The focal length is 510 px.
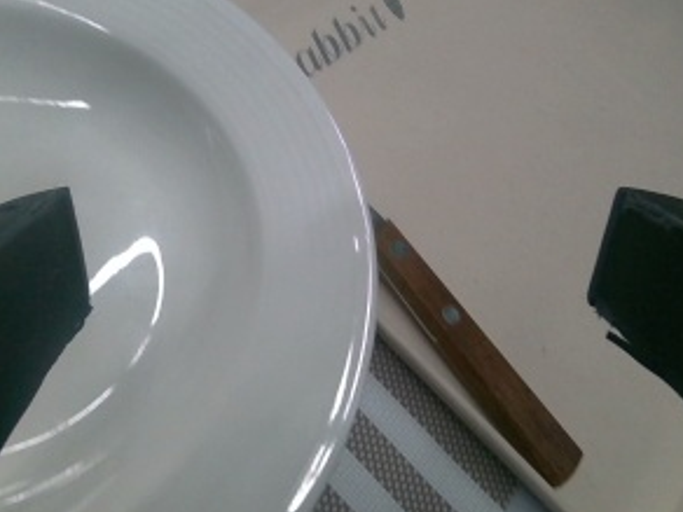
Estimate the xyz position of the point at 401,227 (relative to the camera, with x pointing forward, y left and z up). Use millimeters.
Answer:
(187, -21, 10)

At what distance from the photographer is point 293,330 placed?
0.13 metres

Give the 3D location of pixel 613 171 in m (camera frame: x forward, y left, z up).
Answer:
(0.230, -0.119, 0.037)

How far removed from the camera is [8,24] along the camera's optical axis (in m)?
0.15

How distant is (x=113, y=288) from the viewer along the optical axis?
14.3 centimetres

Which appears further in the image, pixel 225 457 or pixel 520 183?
pixel 520 183

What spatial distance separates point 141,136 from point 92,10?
4.1cm

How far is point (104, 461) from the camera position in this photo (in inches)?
4.85

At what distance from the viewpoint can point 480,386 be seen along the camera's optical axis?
0.532 feet

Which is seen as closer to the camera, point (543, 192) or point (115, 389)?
point (115, 389)

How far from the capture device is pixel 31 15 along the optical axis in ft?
0.49

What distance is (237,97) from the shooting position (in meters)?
0.15

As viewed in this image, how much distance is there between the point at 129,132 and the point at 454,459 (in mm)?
147

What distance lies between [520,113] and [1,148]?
20.1 centimetres

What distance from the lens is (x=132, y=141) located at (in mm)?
159

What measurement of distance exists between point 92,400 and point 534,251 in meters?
0.16

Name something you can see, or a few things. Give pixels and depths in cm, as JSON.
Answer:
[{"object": "wooden-handled knife", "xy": [471, 354], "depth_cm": 16.3}]

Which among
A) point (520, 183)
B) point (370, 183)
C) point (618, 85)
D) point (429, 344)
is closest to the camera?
point (429, 344)
